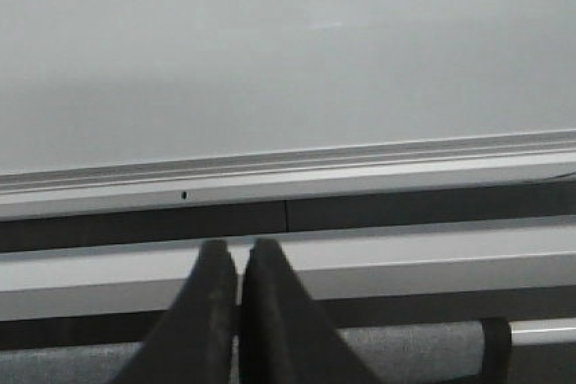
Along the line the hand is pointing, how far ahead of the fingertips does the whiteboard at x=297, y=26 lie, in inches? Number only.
3.4
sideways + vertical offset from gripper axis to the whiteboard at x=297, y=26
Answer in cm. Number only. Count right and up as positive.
(1.8, 2.5)
